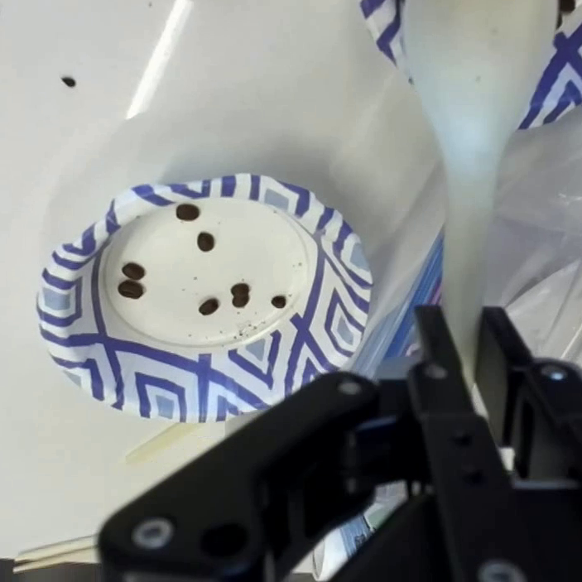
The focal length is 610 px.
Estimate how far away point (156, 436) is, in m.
0.385
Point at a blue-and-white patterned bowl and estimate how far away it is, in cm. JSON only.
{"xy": [161, 380], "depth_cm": 32.1}
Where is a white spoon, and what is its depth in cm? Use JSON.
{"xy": [477, 28], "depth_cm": 13.9}
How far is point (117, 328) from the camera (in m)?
0.306
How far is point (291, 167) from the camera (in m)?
0.282
